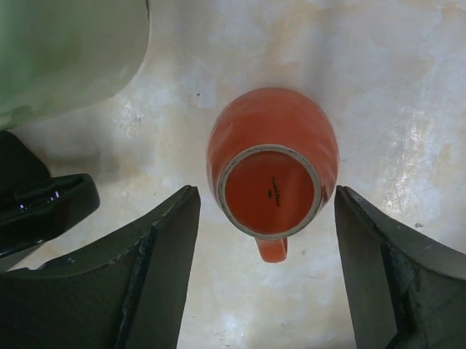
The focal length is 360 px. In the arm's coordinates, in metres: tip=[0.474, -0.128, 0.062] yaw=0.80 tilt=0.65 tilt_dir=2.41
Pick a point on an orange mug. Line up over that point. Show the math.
Orange mug: pixel (273, 148)
Where the gripper would land: (265, 195)
Offset right in the picture ≈ 0.004 m
Offset up in the picture ≈ 0.025 m
Picture right, in the arm's axes = (cos(yaw), sin(yaw)) = (cos(0.80), sin(0.80)) = (0.697, 0.717)
Picture up, in the arm's axes = (-sin(yaw), cos(yaw)) = (-0.717, 0.697)
Move = offset right · picture right + offset up · picture up = 0.004 · (0.697, 0.717) + 0.025 · (-0.717, 0.697) = (-0.015, 0.020) m
Goal = tip + move = (0.474, -0.128) + (-0.015, 0.020) = (0.459, -0.108) m
Length of the move = √((-0.015)² + 0.020²) = 0.025 m
Lined up before moving (within 0.02 m)? 0.025 ≥ 0.02, so no
